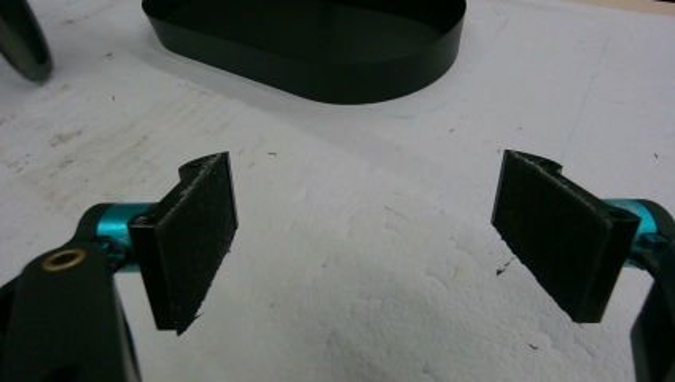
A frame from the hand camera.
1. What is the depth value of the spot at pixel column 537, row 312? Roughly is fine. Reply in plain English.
The spot at pixel column 537, row 312 lies at roughly 13cm from the camera.
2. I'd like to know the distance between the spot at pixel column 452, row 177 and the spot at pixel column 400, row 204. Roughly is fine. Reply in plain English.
Taking depth into account, the spot at pixel column 452, row 177 and the spot at pixel column 400, row 204 are 3cm apart.
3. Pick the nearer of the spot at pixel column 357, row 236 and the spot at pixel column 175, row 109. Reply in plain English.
Checking the spot at pixel column 357, row 236 against the spot at pixel column 175, row 109, the one with less depth is the spot at pixel column 357, row 236.
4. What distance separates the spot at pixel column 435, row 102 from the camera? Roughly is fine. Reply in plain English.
The distance from the camera to the spot at pixel column 435, row 102 comes out to 22cm.
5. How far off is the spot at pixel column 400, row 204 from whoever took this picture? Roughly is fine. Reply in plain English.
The estimated depth of the spot at pixel column 400, row 204 from the camera is 17cm.
